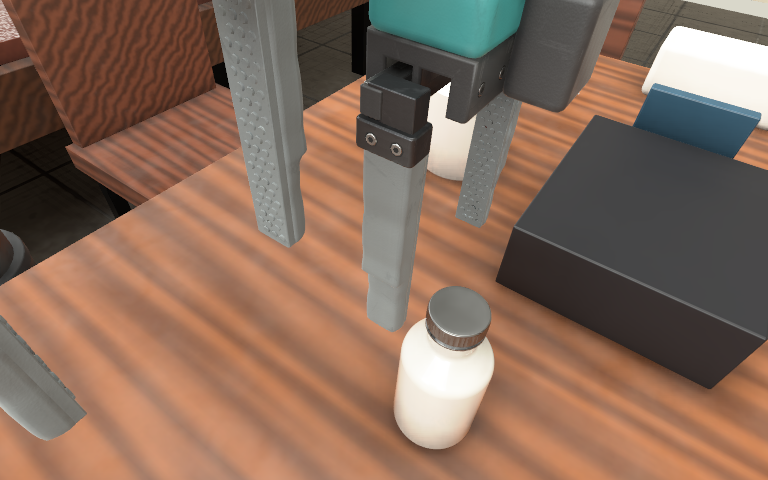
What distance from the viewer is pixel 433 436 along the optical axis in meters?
0.289

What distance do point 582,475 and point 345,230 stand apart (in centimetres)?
28.1

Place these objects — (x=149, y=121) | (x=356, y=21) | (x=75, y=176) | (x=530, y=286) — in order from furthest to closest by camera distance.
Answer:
(x=356, y=21), (x=75, y=176), (x=149, y=121), (x=530, y=286)

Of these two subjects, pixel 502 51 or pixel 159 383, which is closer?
pixel 502 51

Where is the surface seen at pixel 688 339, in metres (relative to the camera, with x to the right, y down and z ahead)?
(0.222, 0.073, 0.332)

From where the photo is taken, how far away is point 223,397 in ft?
1.066

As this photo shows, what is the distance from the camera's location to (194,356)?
1.138 feet

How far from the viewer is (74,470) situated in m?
0.286

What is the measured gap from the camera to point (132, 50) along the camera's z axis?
1068 mm

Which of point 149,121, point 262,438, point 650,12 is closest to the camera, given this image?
point 262,438

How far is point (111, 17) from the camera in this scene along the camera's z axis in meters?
1.000

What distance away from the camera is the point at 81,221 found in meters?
1.579

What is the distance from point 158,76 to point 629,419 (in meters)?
1.236

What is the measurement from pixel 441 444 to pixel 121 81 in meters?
1.142

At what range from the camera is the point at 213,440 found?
303 millimetres

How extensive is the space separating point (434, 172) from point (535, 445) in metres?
0.308

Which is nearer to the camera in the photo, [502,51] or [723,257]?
[502,51]

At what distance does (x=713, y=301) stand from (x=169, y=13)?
1.237 m

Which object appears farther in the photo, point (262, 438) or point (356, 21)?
point (356, 21)

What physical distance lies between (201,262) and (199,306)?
51 mm

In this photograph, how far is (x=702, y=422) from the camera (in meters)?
0.329

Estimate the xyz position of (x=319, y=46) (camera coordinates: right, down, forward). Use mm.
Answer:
(-388, -1163, 2735)

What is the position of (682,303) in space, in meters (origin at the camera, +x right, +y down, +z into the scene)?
(0.209, 0.044, 0.318)
